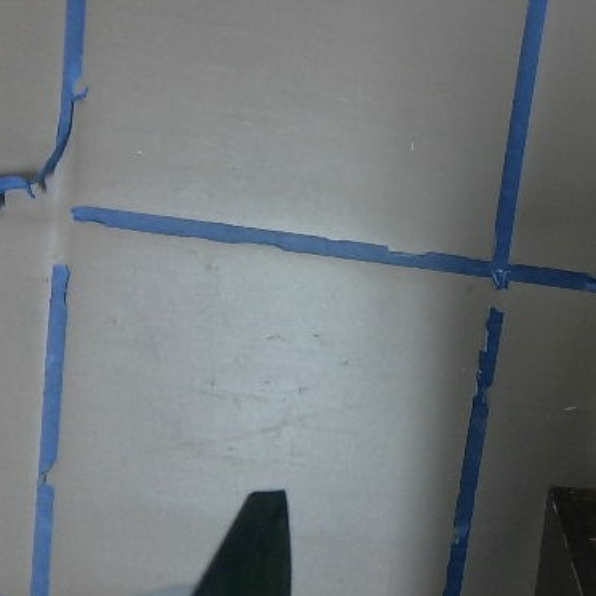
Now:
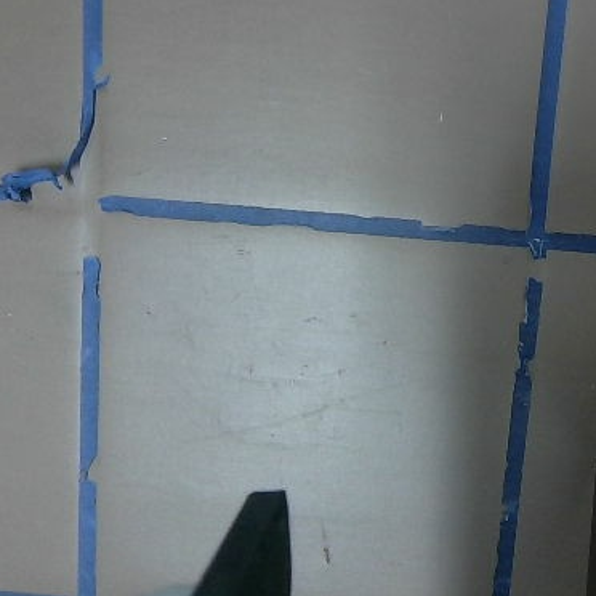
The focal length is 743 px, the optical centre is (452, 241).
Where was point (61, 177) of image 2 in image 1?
[35, 185]
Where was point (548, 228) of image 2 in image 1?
[511, 260]
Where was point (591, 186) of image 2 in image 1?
[556, 221]
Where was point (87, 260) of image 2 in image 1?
[56, 268]
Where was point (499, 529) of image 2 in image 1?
[449, 552]
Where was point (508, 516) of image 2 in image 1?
[459, 539]
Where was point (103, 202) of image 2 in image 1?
[75, 212]
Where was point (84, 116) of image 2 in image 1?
[60, 126]
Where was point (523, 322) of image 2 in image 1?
[482, 350]
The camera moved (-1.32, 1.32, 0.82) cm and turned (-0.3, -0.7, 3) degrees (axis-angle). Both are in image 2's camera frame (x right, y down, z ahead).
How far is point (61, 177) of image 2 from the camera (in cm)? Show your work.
Same point in image 1: (35, 185)
Lens distortion: small
Without the rotation = (35, 185) rotated by (0.3, 0.7, -3) degrees = (44, 203)
Disparity in y = 203 - 177 = 26 px
Pixels from centre = 203 - 241 = -38 px
Depth = (focal length × move down - pixels from centre × move ahead) / disparity = (743 × 1.32 - (-38) × 0.82) / 26 = (980.76 - (-31.16)) / 26 = 1011.92 / 26 = 38.9 cm
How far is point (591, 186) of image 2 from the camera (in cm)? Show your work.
Same point in image 1: (556, 221)
Lens distortion: small
Without the rotation = (556, 221) rotated by (0.3, 0.7, -3) degrees = (564, 211)
Disparity in x = 564 - 591 = -27 px
Pixels from centre = 564 - 452 = 112 px
Depth = (focal length × move right - pixels from centre × move ahead) / disparity = (743 × (-1.32) - 112 × 0.82) / (-27) = (-980.76 - 91.84) / (-27) = -1072.6 / (-27) = 39.7 cm
